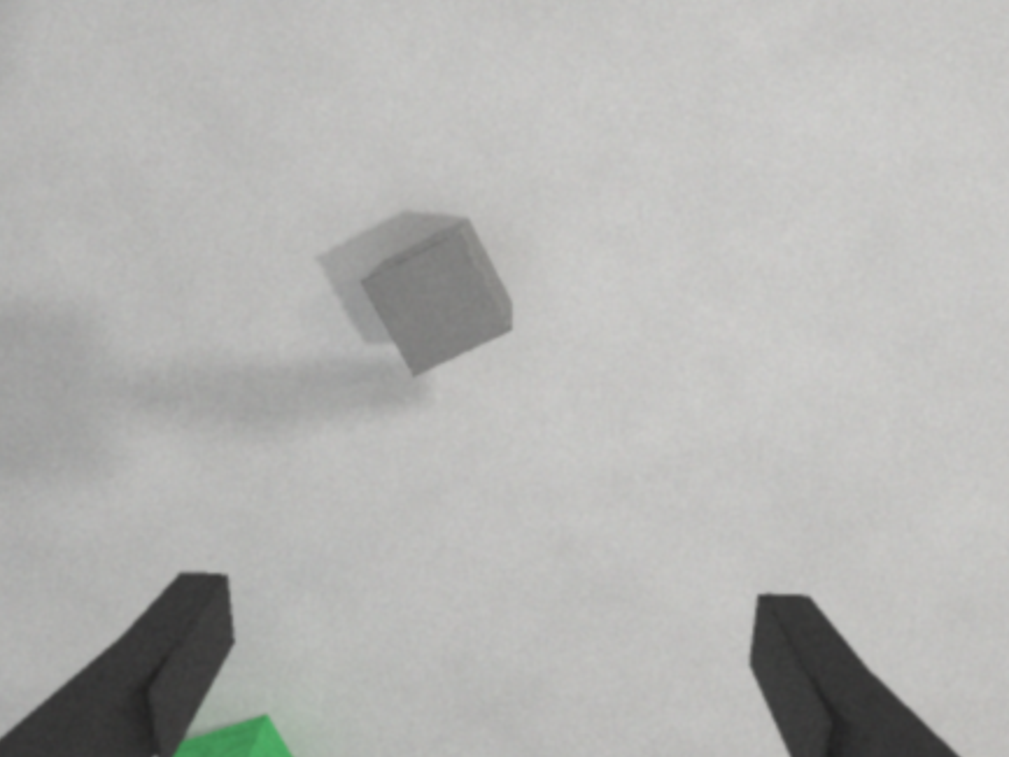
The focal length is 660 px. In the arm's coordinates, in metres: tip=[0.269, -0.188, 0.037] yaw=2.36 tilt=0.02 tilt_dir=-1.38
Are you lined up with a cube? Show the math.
Cube: pixel (441, 296)
Where the gripper would land: (503, 370)
Offset right in the image ≈ -0.020 m
Offset up in the image ≈ 0.038 m
Image right, in the arm's axes = (cos(yaw), sin(yaw)) = (cos(2.36), sin(2.36)) = (-0.710, 0.704)
Image up, in the arm's axes = (-sin(yaw), cos(yaw)) = (-0.704, -0.710)
Move = offset right × image right + offset up × image up = -0.020 × (-0.710, 0.704) + 0.038 × (-0.704, -0.710) = (-0.013, -0.041) m
New position = tip + move = (0.269, -0.188) + (-0.013, -0.041) = (0.256, -0.229) m
Distance to move = √((-0.013)² + (-0.041)²) = 0.043 m
Lined up (within 0.02 m)? 0.043 ≥ 0.02, so no
